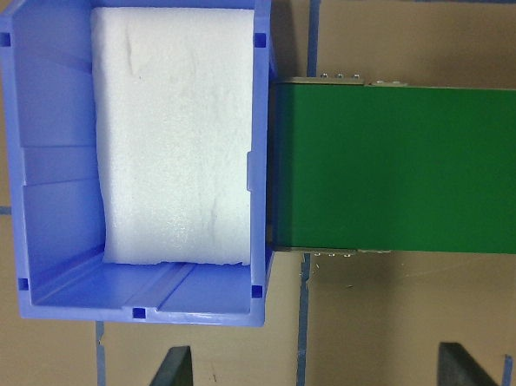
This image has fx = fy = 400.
Operator: How far in front of the tool tip does the foam seen at (172,68) sit along the gripper's pointing direction, ignoring sideways offset, in metres?
Robot: 0.253 metres.
Operator: Tell me the horizontal and vertical moves to align the end effector with the foam seen at (172,68). (Unit: metres)
Robot: Left: 0.118 metres and up: 0.170 metres.
